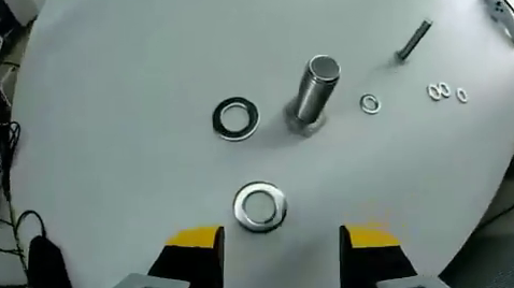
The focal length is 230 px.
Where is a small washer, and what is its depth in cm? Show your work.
Pixel: (237, 101)
Edge pixels: (212, 118), (258, 118)
Apparent size = 258 - 212 = 46 px
Physical size ≈ 3.6 cm
Distance from the camera = focal length · physical size / apparent size = 230 · 3.6 / 46 = 18.0 cm
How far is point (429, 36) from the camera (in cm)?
24.0
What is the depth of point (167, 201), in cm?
14.6
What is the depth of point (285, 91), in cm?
18.6
